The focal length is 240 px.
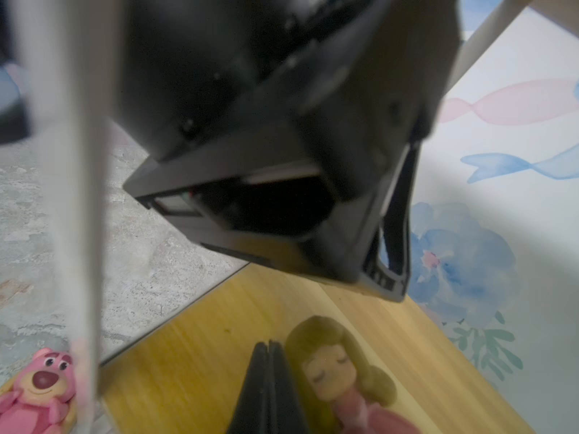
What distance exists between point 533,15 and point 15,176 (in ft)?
1.902

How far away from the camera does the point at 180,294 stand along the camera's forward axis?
270 millimetres

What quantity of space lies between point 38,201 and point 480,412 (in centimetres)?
43.7

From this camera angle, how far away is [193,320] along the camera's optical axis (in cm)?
11.3

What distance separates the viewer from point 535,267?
0.959 feet

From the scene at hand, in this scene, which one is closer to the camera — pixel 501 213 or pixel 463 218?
pixel 501 213

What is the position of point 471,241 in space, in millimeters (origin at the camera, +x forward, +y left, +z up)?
(327, -225, -29)

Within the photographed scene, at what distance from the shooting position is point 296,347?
125 millimetres

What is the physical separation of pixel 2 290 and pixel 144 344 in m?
0.206

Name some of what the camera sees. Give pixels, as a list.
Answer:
- pink-dress doll (330, 360)

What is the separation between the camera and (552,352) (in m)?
0.289

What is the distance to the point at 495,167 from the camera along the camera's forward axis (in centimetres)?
30.6

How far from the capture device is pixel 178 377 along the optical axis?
96mm

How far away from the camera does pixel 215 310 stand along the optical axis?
0.121m

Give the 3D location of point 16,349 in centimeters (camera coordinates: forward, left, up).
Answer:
(17.2, 21.6, -9.9)

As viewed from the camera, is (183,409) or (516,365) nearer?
(183,409)

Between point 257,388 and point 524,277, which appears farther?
point 524,277

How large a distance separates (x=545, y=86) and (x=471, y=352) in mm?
295
